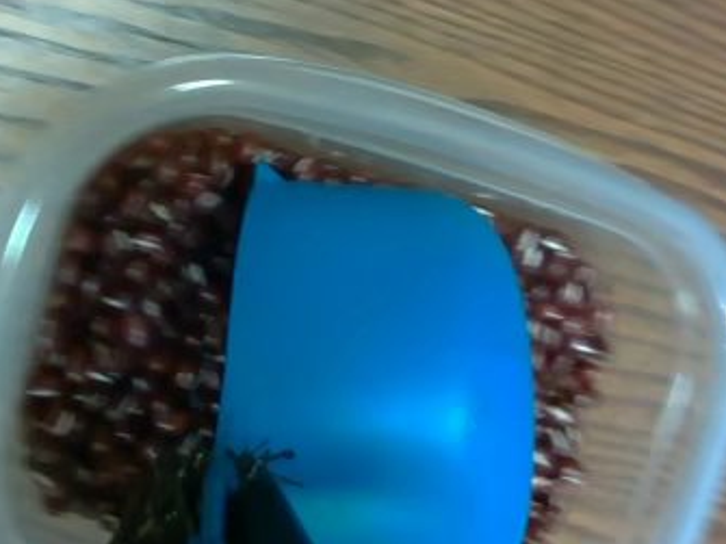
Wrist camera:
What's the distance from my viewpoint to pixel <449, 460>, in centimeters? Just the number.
10.8
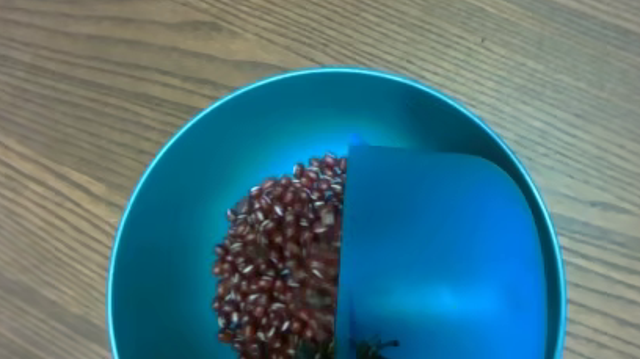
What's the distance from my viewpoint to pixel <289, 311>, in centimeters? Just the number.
23.2
